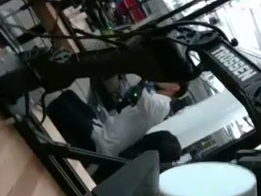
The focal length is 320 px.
Query: How distant is point column 103, row 148 from point column 60, row 159 in cm?
Result: 141.6 cm
Query: Is point column 165, row 73 out past 100 cm from the camera?
Result: Nope
Query: Where along the depth axis is point column 60, row 74, counting from the camera in cm?
Result: 67.4 cm
Query: Which is farther from the spot the photo was taken from, point column 103, row 148 or point column 245, row 40?
Result: Point column 245, row 40
Query: Distance of point column 60, row 159 from the lens in cm?
Result: 77.1 cm
Query: Could you estimate how far point column 246, row 159 is from the camera in cm?
Result: 20.9 cm
